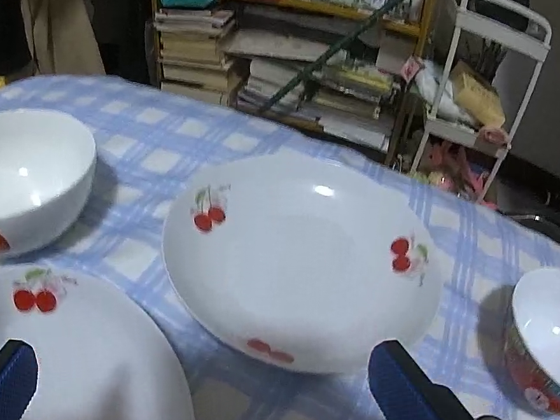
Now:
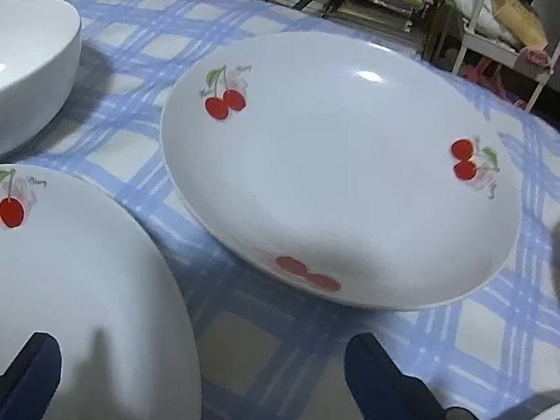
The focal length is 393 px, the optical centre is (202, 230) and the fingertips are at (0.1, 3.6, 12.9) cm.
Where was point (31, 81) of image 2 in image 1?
[62, 199]
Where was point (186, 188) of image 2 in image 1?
[180, 286]
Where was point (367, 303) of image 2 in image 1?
[315, 371]
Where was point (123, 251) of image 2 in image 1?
[136, 333]
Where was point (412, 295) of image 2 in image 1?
[351, 363]
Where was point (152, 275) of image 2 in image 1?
[158, 351]
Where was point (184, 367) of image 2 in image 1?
[183, 416]
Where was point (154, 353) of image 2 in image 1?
[160, 406]
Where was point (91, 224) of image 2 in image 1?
[111, 313]
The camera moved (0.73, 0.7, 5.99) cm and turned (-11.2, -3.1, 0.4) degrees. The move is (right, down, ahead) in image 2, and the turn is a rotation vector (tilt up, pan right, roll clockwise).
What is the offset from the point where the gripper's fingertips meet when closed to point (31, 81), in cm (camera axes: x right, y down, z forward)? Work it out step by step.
In image 1: (62, 199)
Lens distortion: too large to triangulate
Estimated depth: about 16.0 cm
Right of the camera: about -7.9 cm
Down from the camera: about -6.9 cm
From the fingertips = (right, down, depth) - fingertips = (-7.9, -6.9, 16.0) - (0.1, 3.6, 12.9) = (-8.0, -10.5, 3.1) cm
Between the fingers? no
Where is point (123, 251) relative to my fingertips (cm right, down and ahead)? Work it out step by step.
In image 1: (136, 333)
Lens distortion: small
With the camera's turn undone = (136, 333) rotated by (11.2, 3.1, -0.4) degrees = (160, 254)
Parallax in x = 160 - 123 = 37 px
Pixels from centre = 160 - 202 = -42 px
Depth = (focal length * move right - pixels from centre * move ahead) / parallax = (393 * 0.73 - (-42) * 5.99) / 37 = (286.89 - (-251.58)) / 37 = 538.47 / 37 = 14.6 cm
Right of the camera = (x - centre x) * depth / focal length = (123 - 202) * 14.6 / 393 = -2.9 cm
Down from the camera = (y - centre y) * depth / focal length = (251 - 230) * 14.6 / 393 = 0.8 cm
From the fingertips = (right, down, depth) - fingertips = (-2.9, 0.8, 14.6) - (0.1, 3.6, 12.9) = (-3.0, -2.8, 1.7) cm
Between the fingers? no
